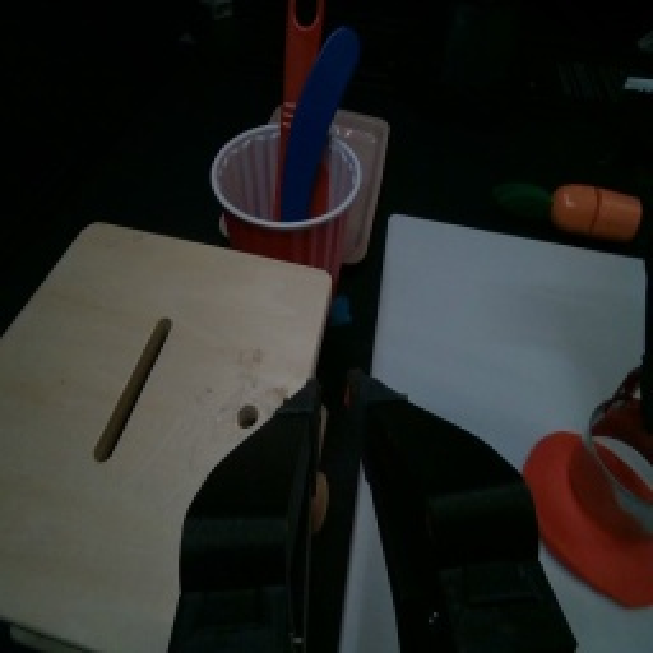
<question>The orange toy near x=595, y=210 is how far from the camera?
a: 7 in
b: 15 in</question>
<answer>b</answer>
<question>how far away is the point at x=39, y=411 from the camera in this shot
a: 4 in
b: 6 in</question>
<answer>b</answer>
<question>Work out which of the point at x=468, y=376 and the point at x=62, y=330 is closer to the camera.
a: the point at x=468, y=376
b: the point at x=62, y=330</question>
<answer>b</answer>
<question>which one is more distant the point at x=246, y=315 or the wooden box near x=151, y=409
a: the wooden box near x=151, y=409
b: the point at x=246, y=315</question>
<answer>b</answer>
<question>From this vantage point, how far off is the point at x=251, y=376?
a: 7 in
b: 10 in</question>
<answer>a</answer>
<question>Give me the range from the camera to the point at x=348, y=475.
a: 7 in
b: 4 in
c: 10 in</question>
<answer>c</answer>
